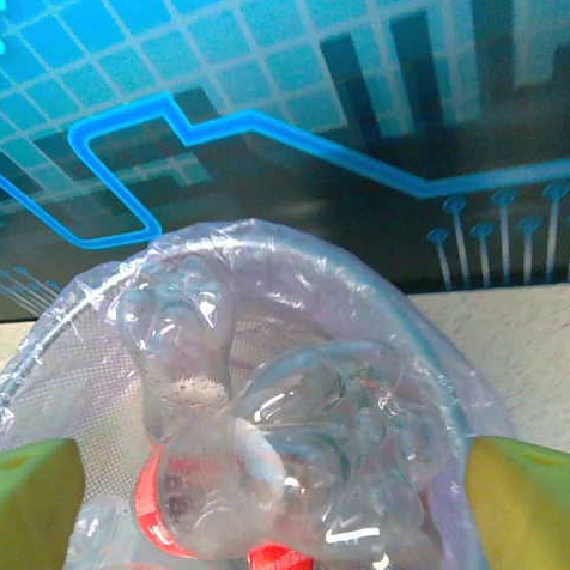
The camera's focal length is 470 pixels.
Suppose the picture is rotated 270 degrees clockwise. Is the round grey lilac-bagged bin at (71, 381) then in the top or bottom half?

bottom

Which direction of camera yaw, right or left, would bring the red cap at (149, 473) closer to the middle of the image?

left

